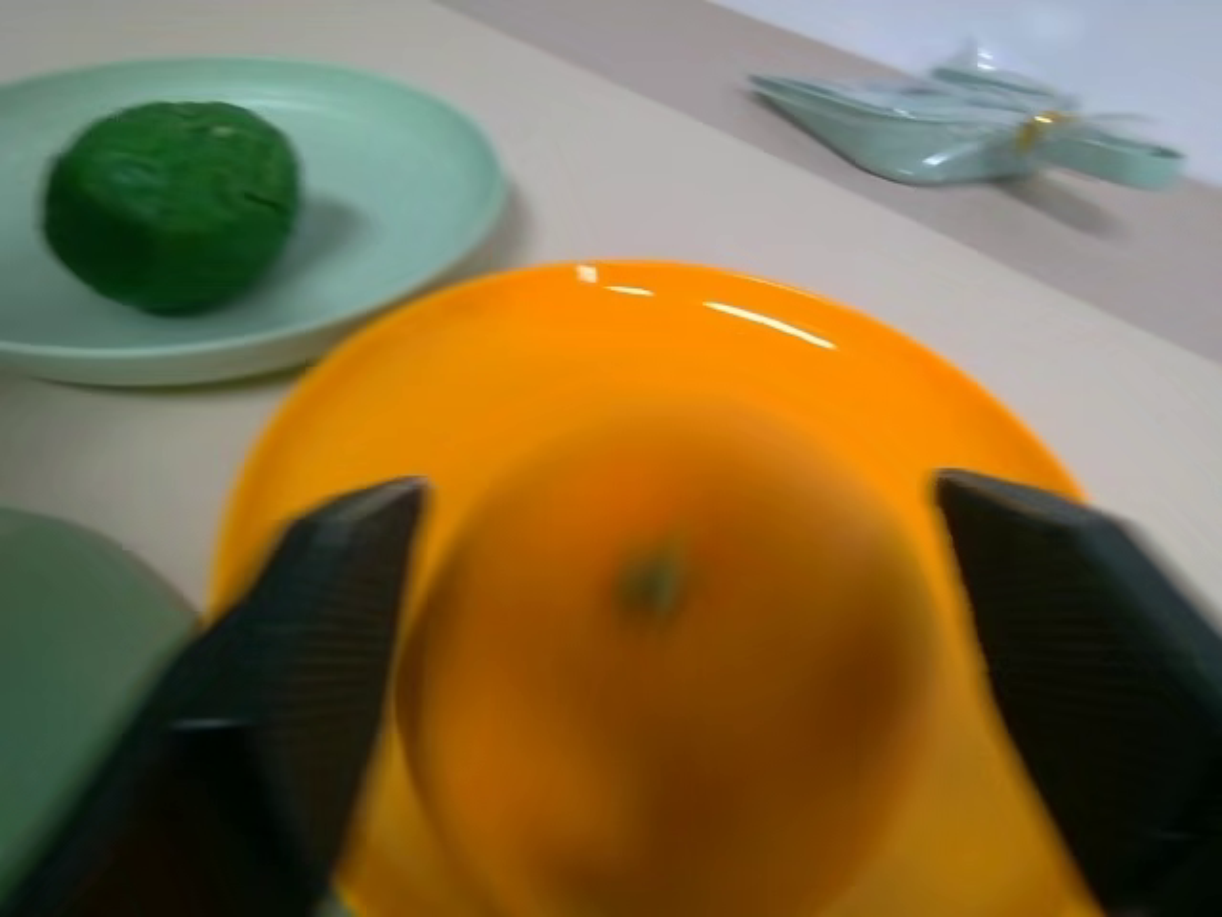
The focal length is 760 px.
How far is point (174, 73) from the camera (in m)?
0.29
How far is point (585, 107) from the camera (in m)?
0.36
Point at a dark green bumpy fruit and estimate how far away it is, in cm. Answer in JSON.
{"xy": [172, 199], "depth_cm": 19.6}
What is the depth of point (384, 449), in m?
0.18
